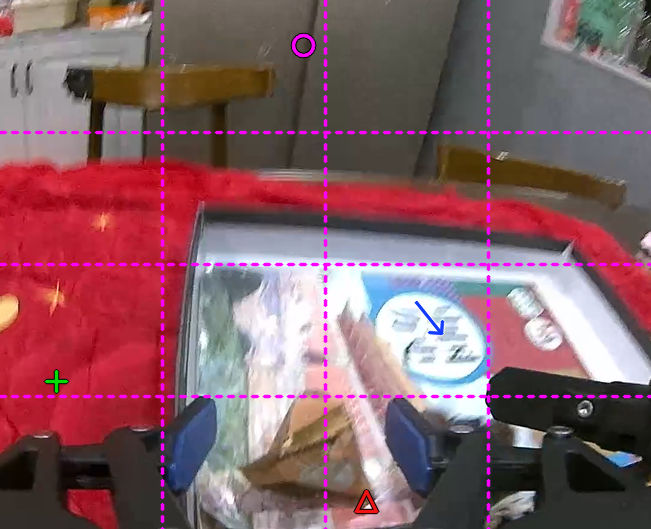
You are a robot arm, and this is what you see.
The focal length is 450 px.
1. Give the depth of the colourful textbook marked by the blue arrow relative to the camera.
Roughly 28.2 cm from the viewpoint.
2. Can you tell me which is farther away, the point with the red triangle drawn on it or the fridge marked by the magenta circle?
The fridge marked by the magenta circle is farther.
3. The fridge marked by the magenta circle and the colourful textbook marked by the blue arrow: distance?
Estimated: 115.1 cm.
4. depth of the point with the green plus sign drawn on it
The camera is 20.0 cm from the point with the green plus sign drawn on it.
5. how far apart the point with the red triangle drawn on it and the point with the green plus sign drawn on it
Approximately 16.7 cm.
